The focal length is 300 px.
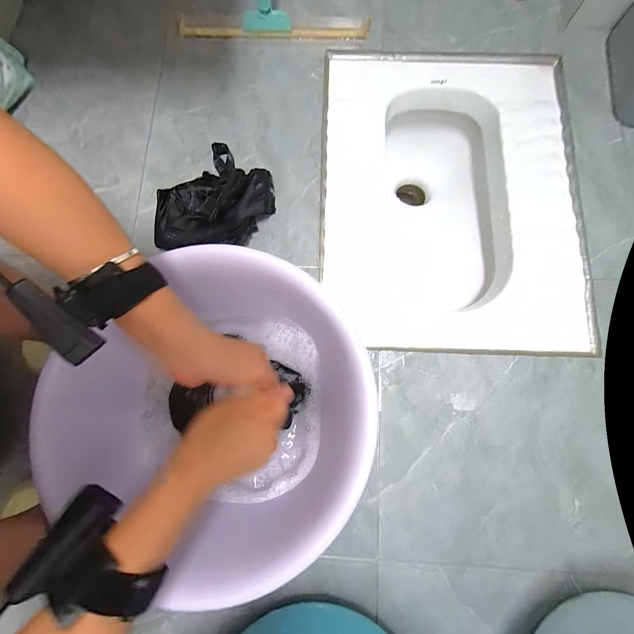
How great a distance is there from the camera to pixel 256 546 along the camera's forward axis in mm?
310

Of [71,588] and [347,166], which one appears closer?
[71,588]

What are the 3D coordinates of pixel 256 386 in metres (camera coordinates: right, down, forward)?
(-0.056, 0.064, 0.276)

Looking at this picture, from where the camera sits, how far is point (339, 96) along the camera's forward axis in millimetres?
540

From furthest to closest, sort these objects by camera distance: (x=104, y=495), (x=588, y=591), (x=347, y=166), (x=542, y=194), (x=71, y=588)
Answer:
(x=347, y=166) → (x=542, y=194) → (x=588, y=591) → (x=104, y=495) → (x=71, y=588)

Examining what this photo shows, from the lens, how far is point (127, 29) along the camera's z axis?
1.897 feet

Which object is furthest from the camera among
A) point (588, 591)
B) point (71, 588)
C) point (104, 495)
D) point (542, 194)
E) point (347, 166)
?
point (347, 166)

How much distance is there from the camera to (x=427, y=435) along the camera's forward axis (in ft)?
1.380

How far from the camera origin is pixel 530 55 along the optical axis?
1.793 feet

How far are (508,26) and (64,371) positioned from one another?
91.2 cm

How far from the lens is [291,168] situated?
1.673ft

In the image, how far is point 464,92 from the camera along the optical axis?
21.96 inches

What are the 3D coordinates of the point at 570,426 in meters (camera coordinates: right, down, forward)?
(0.357, 0.154, 0.422)

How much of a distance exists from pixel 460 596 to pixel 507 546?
0.292 ft

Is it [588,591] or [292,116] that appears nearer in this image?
[588,591]

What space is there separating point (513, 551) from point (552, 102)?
28.42 inches

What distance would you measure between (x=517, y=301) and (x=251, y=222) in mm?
432

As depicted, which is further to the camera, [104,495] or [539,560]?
[539,560]

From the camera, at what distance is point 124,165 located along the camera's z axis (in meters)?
0.513

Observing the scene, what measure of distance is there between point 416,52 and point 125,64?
553mm

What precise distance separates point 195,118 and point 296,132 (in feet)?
0.609

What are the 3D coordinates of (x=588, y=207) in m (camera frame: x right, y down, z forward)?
(0.444, -0.179, 0.490)

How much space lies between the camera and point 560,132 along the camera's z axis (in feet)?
1.708
